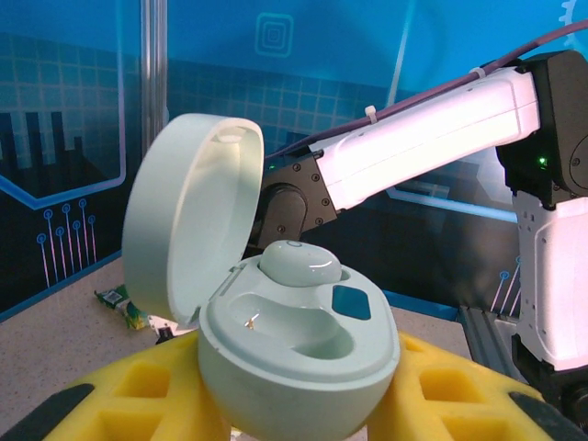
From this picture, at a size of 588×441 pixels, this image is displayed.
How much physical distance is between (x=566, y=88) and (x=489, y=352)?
491 millimetres

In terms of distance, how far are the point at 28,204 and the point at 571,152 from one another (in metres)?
0.715

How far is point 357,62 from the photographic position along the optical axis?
667 millimetres

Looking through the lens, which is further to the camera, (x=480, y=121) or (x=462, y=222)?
(x=462, y=222)

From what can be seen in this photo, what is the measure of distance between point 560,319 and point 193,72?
74.9cm

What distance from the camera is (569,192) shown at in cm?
29.3

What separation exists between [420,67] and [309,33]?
0.216m

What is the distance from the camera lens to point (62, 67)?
579 mm

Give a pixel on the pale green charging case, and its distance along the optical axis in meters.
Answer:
[303, 363], 0.062 meters

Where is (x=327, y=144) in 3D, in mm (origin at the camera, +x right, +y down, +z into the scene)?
(28, -63, 300)

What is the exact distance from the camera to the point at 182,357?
75 millimetres

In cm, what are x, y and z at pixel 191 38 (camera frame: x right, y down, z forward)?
(-21.1, -37.5, 73.3)

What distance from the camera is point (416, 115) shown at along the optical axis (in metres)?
0.284

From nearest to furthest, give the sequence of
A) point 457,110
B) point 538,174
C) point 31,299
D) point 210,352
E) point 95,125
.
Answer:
point 210,352 < point 457,110 < point 538,174 < point 31,299 < point 95,125

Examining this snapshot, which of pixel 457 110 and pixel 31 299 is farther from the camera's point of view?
pixel 31 299

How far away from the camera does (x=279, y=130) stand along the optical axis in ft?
2.439

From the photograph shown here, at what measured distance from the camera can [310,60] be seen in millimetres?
686

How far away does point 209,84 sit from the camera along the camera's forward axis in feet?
2.474
